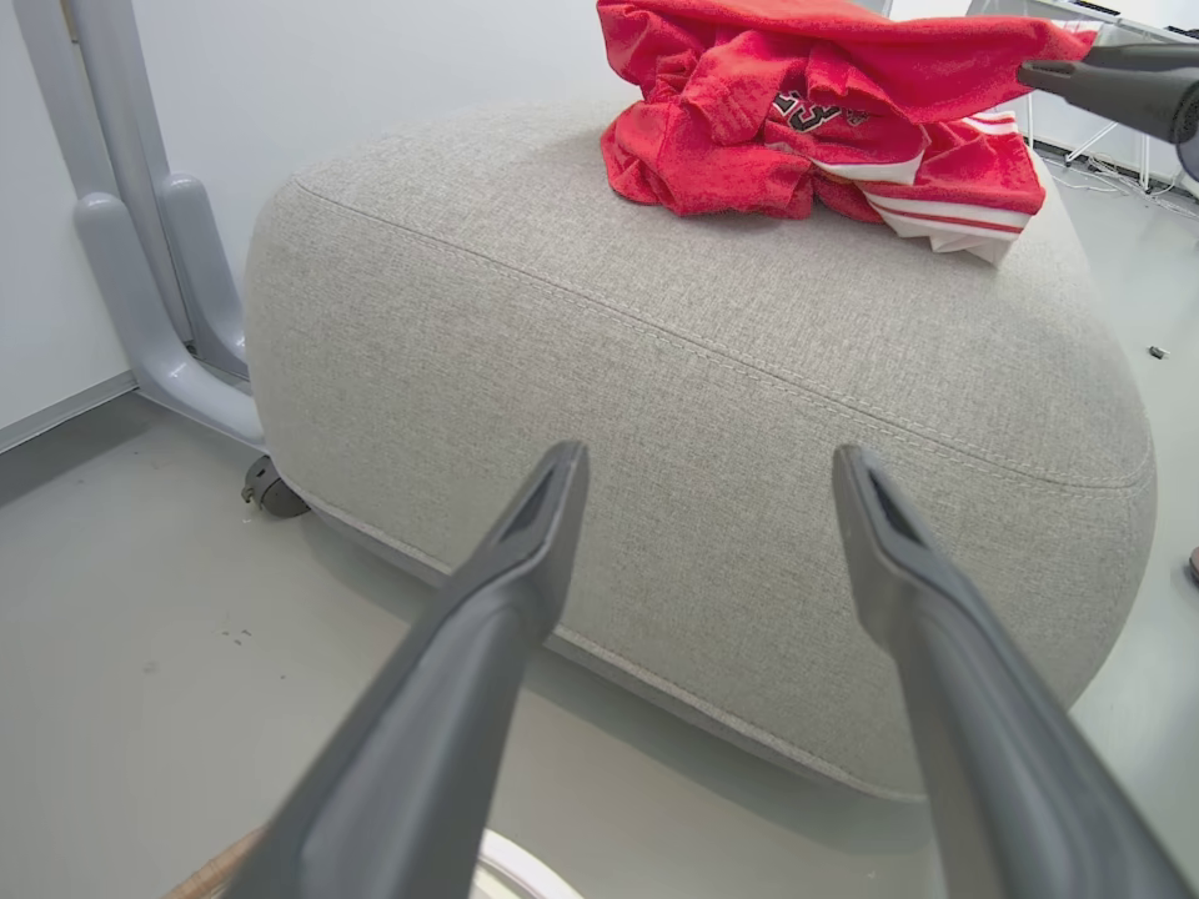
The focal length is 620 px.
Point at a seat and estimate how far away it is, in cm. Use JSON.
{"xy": [705, 376], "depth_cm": 28.1}
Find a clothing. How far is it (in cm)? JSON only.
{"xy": [817, 114], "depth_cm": 31.6}
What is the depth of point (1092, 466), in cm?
26.9
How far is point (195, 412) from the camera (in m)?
0.520
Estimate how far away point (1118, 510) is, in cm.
26.8
